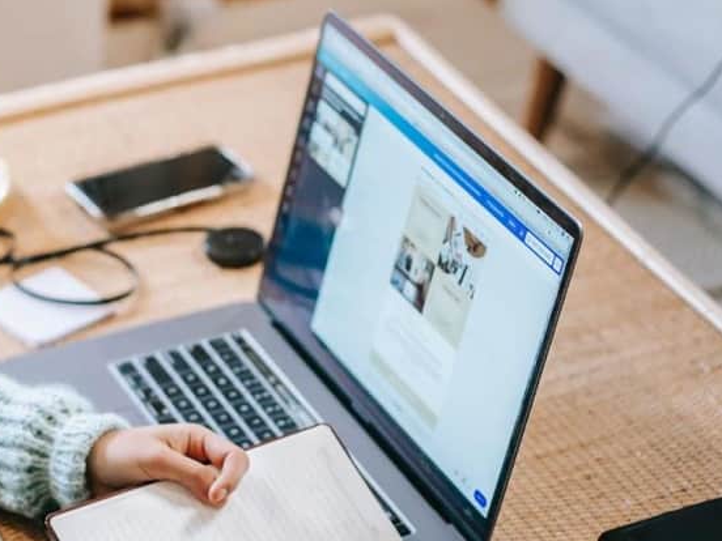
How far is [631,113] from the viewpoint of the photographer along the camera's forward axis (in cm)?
212

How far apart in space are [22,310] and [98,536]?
33 cm

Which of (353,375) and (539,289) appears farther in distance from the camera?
(353,375)

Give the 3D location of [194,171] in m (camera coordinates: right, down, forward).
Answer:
(-0.15, -0.09, 1.40)

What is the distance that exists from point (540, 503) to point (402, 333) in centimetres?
14

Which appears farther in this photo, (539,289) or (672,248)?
(672,248)

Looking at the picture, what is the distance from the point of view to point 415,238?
3.43ft

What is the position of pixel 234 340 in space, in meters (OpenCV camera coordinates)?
(-0.10, 0.05, 1.19)

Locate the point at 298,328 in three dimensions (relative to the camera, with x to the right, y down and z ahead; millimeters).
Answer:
(-47, 44, 1188)

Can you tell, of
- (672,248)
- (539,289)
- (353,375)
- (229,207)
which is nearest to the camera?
(539,289)

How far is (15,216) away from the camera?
1.35 metres

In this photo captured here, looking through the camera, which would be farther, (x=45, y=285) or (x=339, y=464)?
(x=45, y=285)

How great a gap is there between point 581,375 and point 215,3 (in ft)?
4.89

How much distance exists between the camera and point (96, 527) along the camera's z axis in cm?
95

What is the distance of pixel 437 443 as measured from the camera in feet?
3.38

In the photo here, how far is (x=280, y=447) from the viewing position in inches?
39.4

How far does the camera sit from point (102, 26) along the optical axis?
2223mm

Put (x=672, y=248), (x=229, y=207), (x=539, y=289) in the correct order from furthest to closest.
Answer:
(x=672, y=248)
(x=229, y=207)
(x=539, y=289)

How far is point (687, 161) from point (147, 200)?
91 cm

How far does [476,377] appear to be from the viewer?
0.99 metres

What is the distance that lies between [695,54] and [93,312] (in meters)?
0.99

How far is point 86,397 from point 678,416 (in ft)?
1.37

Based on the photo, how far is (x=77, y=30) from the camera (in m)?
2.17
